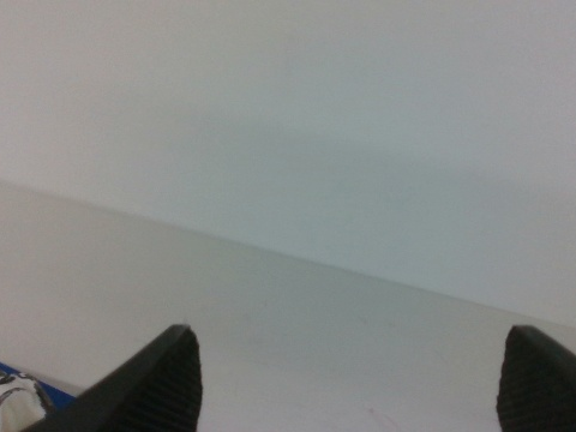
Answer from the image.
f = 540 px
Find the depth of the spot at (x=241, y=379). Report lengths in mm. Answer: Roughly 510 millimeters from the viewpoint.
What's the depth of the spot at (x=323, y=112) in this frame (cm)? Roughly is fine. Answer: Estimated at 61 centimeters.
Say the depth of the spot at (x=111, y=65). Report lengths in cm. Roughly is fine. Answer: Approximately 66 centimeters.
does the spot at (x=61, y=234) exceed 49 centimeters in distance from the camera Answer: Yes
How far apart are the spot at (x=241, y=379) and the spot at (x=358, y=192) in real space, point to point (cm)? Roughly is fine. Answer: I get 26 centimeters.
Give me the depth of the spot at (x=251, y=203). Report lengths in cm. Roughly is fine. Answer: The spot at (x=251, y=203) sits about 69 centimeters away.
